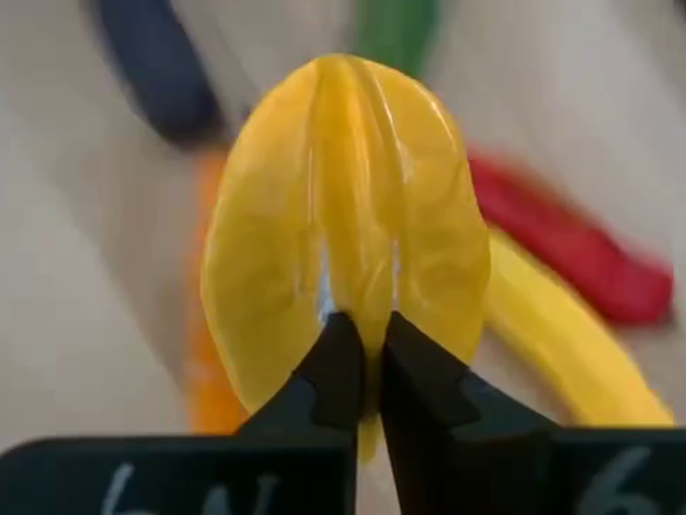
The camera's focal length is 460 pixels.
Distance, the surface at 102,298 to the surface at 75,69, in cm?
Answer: approx 10 cm
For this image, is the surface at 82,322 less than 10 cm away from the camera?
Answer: No.
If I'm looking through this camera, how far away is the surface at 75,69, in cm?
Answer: Looks like 20 cm.
